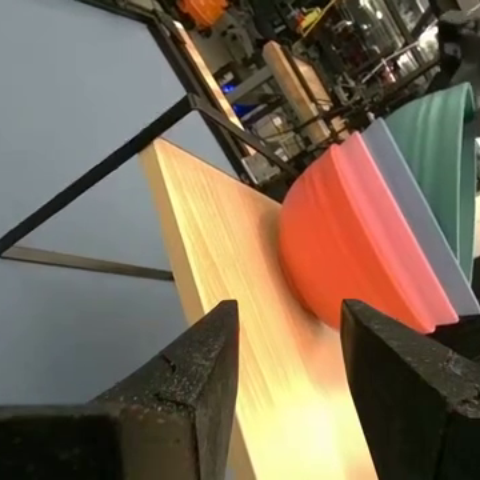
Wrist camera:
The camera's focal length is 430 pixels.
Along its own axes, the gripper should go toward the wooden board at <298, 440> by 0.016 m to the right and 0.128 m down.
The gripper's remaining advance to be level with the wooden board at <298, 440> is 0.090 m.
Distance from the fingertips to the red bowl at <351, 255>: 0.171 m.
